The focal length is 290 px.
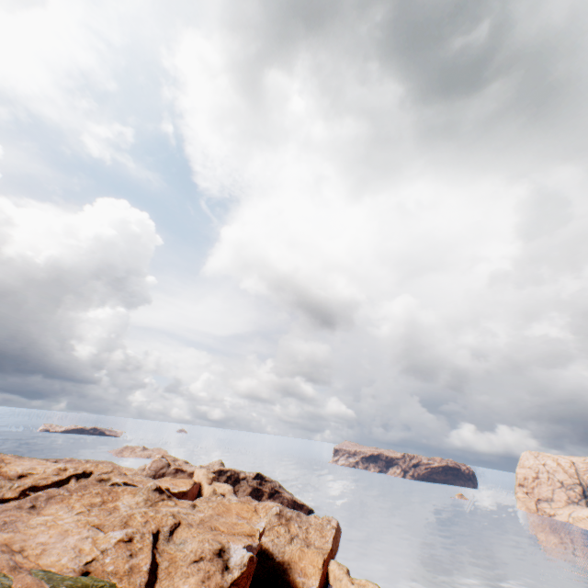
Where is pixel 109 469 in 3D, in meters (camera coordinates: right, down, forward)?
(-44.02, 41.82, 70.25)

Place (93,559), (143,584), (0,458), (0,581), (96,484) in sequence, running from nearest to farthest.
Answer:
(0,581), (143,584), (93,559), (96,484), (0,458)

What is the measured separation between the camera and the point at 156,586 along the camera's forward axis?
1194 inches

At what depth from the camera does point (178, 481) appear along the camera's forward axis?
75.1 m

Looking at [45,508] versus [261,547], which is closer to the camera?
[45,508]

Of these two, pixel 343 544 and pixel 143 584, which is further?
pixel 343 544

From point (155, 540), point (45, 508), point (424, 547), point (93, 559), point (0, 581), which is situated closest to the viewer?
point (0, 581)

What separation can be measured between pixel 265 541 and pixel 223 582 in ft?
104

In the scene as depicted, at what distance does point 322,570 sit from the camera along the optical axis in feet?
163

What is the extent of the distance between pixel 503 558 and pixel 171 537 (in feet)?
302

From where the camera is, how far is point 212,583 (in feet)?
99.7

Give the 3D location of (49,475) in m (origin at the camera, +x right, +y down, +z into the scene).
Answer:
(-50.05, 37.09, 60.09)

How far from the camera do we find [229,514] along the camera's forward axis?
4866cm

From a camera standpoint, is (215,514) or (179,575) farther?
(215,514)

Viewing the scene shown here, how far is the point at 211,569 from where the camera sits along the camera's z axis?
3184cm

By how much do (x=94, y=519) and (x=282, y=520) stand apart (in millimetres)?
37675

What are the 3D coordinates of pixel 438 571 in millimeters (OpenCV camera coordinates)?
(32454, 62125, 65938)

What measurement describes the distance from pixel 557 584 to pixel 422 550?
93.4 feet

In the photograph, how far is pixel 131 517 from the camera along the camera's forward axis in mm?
39062

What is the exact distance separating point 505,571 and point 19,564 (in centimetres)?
9691

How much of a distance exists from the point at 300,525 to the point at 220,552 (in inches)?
1414

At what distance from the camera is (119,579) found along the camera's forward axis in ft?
95.3

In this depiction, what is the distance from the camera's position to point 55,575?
88.7 feet
